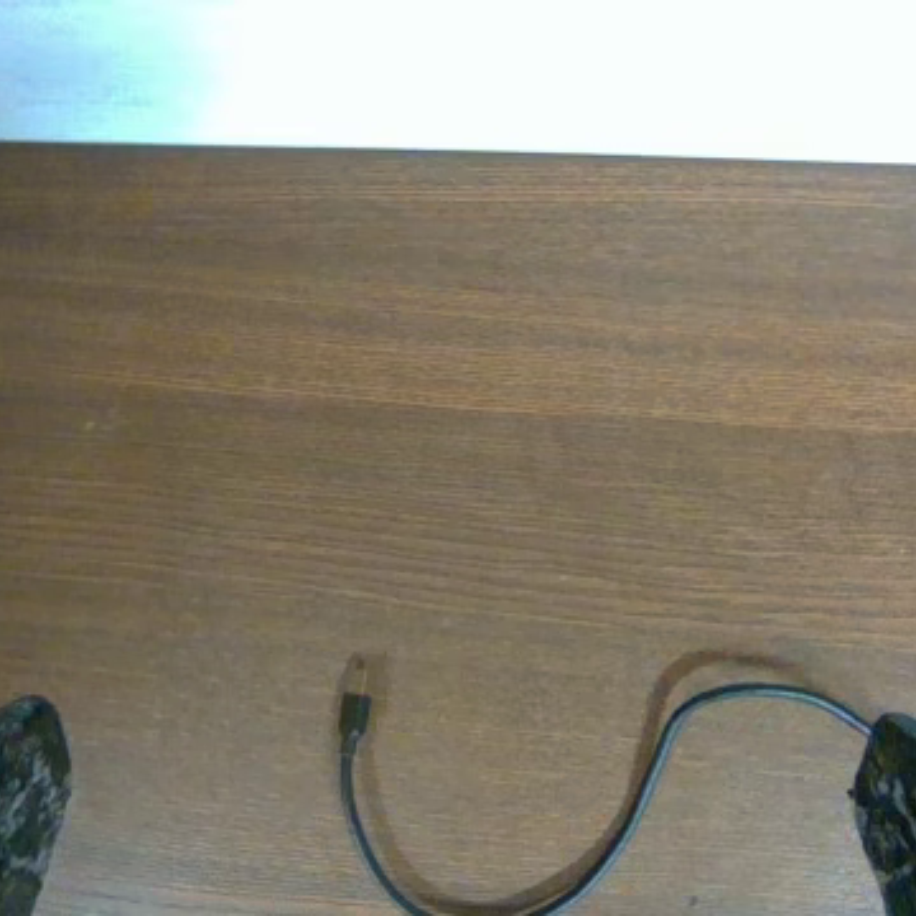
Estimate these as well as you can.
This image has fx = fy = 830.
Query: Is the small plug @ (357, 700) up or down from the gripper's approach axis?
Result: down
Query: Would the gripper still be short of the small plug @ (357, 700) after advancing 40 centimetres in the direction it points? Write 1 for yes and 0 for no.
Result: 0
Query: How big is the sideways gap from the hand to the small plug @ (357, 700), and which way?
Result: 2.4 inches to the left
